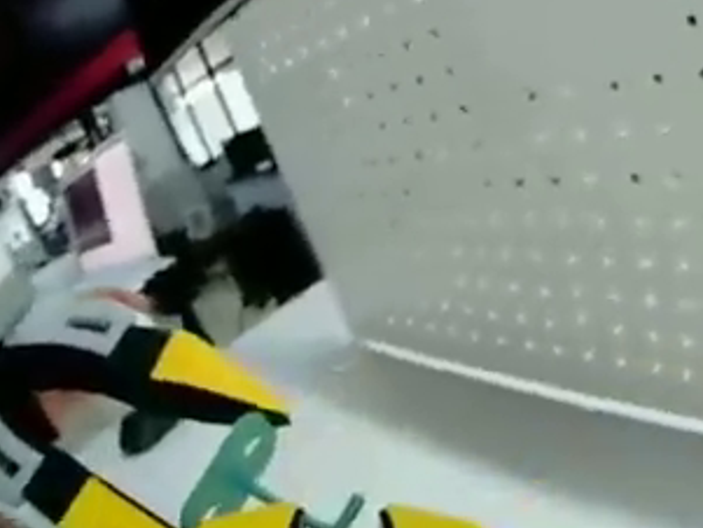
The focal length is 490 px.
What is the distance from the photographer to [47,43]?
2.081 feet

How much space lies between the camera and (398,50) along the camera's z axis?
0.307 m

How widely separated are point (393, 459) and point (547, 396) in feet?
0.434

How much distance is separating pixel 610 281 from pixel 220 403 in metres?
0.239

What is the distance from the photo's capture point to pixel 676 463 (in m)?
0.249

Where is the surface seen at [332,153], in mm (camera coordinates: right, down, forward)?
(-16, -95, 417)

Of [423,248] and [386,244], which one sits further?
[386,244]

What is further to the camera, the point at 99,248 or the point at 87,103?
the point at 99,248

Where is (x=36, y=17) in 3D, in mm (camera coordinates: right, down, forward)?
(-516, -412, 620)

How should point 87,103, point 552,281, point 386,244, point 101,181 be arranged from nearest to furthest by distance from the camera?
point 552,281 < point 386,244 < point 87,103 < point 101,181

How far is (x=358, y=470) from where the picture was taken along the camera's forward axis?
0.371 m

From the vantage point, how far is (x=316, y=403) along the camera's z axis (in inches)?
18.89

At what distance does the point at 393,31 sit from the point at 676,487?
34.4 cm

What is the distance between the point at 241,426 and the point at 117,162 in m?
0.805

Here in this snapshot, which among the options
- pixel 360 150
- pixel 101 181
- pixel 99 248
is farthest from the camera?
pixel 99 248

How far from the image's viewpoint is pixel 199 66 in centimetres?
513.3

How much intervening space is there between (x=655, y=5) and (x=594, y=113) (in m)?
0.070

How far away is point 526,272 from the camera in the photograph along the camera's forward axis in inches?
12.76

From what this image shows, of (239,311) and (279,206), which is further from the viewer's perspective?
(239,311)

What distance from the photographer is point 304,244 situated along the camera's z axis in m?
2.693

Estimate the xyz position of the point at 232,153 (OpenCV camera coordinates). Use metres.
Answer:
(-0.722, -0.679, 2.905)

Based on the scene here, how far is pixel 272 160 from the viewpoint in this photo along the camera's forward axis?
280.6cm

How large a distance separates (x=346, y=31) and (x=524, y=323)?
0.249m
